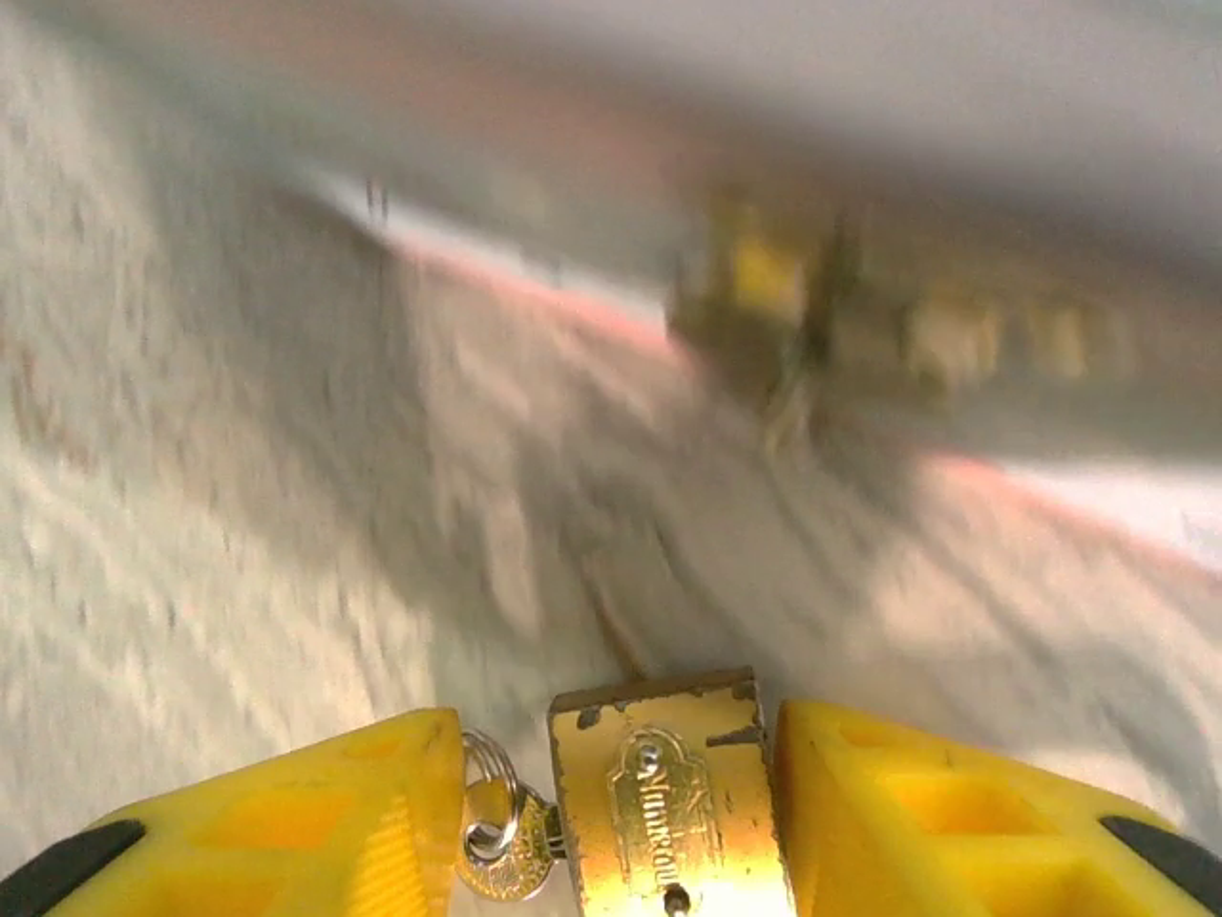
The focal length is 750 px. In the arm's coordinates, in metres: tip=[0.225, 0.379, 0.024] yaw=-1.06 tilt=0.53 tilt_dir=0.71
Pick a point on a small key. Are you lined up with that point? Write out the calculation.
Small key: at (501, 841)
Spot straight below the gripper: (622, 741)
Error right in the image: about -0.018 m
Error up in the image: about -0.015 m
Image right, in the arm's axes = (cos(yaw), sin(yaw)) = (cos(-1.06), sin(-1.06)) = (0.489, -0.872)
Image up, in the arm's axes = (-sin(yaw), cos(yaw)) = (0.872, 0.489)
Move = error right * image right + error up * image up = -0.018 * (0.489, -0.872) + (-0.015) * (0.872, 0.489) = (-0.022, 0.008) m
Goal = tip + move = (0.225, 0.379) + (-0.022, 0.008) = (0.203, 0.387) m
Distance to move = sqrt((-0.022)^2 + 0.008^2) = 0.023 m
Lined up (within 0.02 m)? 0.023 >= 0.02, so no
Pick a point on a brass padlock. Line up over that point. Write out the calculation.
Brass padlock: at (669, 812)
Spot straight below the gripper: (622, 741)
Error right in the image: about 0.006 m
Error up in the image: about -0.007 m
Image right, in the arm's axes = (cos(yaw), sin(yaw)) = (cos(-1.06), sin(-1.06)) = (0.489, -0.872)
Image up, in the arm's axes = (-sin(yaw), cos(yaw)) = (0.872, 0.489)
Move = error right * image right + error up * image up = 0.006 * (0.489, -0.872) + (-0.007) * (0.872, 0.489) = (-0.003, -0.009) m
Goal = tip + move = (0.225, 0.379) + (-0.003, -0.009) = (0.222, 0.370) m
Distance to move = sqrt((-0.003)^2 + (-0.009)^2) = 0.009 m
Lined up already (within 0.02 m)? 0.009 < 0.02, so yes
